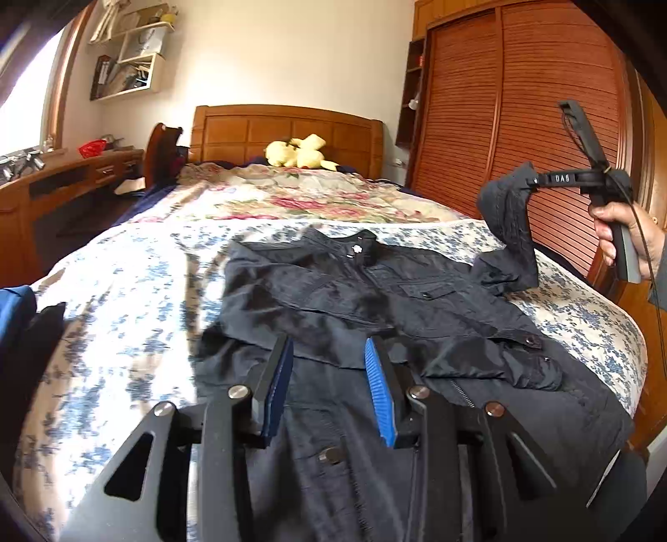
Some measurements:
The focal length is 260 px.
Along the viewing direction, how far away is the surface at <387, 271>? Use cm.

The surface at <387, 271> appears at a camera distance of 49.6 cm.

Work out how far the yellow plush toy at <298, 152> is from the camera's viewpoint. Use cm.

Measured from the camera, the yellow plush toy at <298, 152> is 154.7 cm away.

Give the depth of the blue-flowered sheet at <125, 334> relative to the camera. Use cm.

Along the camera's viewing axis, the blue-flowered sheet at <125, 334> is 24.8 cm out.

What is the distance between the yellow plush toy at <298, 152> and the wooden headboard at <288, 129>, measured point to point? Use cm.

As the crow flies, the yellow plush toy at <298, 152> to the wooden headboard at <288, 129> is 26.0 cm.

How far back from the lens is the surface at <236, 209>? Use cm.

The surface at <236, 209> appears at a camera distance of 81.0 cm.

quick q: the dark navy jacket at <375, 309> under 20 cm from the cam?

no

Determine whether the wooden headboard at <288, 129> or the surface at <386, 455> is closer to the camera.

The nearer to the camera, of the wooden headboard at <288, 129> and the surface at <386, 455>, is the surface at <386, 455>.

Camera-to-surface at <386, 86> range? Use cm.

Seen from the camera, the surface at <386, 86> lies at a depth of 167.2 cm.

